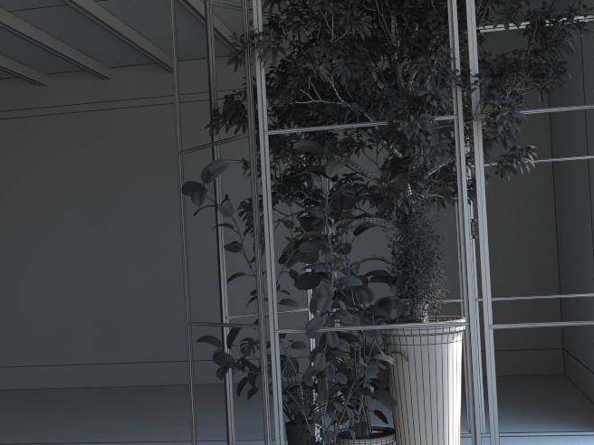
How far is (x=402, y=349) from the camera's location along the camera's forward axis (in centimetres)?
507

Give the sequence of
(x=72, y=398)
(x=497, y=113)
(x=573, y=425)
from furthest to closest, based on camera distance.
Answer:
(x=72, y=398) → (x=573, y=425) → (x=497, y=113)

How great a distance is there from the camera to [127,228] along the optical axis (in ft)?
35.7

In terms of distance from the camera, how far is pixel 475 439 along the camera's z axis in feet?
14.0

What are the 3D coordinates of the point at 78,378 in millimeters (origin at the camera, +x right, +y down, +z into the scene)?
(-2985, 2134, 10932)

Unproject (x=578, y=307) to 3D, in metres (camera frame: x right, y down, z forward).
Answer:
(2.97, 0.90, 8.41)

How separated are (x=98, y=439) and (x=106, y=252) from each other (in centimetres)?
399

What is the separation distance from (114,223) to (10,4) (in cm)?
346

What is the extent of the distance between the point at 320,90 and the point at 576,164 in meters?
3.84

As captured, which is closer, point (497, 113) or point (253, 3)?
point (497, 113)

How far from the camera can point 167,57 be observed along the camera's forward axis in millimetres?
10478

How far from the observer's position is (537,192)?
9.89 m

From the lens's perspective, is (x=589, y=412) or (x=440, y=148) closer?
(x=440, y=148)

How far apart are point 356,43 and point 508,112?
3.96 feet

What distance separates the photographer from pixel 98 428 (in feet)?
25.9

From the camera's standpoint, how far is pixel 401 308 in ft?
16.8

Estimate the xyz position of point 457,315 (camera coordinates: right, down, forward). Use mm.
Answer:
(2017, 1165, 10005)

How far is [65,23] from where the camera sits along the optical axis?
9.07 metres

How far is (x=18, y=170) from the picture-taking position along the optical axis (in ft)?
36.9

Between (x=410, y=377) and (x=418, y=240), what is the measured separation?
2.94 ft

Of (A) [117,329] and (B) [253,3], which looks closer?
(B) [253,3]

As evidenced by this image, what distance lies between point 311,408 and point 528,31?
2.88 m

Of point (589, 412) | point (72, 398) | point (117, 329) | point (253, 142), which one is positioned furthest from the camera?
point (117, 329)
